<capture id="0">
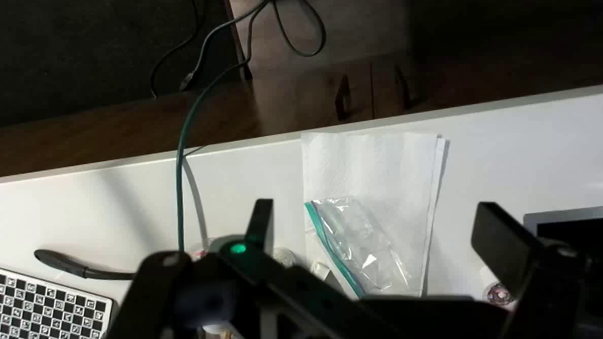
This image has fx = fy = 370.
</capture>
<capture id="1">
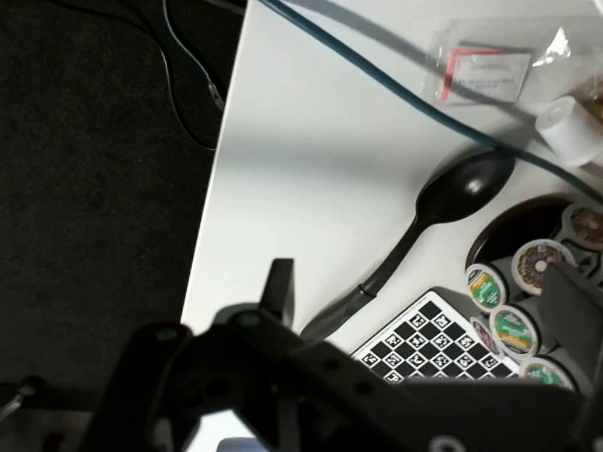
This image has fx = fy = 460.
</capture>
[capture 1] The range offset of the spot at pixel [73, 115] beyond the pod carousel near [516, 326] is 0.880 metres.
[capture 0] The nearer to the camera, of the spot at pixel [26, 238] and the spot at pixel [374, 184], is the spot at pixel [374, 184].
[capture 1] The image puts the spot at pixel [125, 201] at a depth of 1.442 metres.
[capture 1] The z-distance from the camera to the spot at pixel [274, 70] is 0.362 metres.
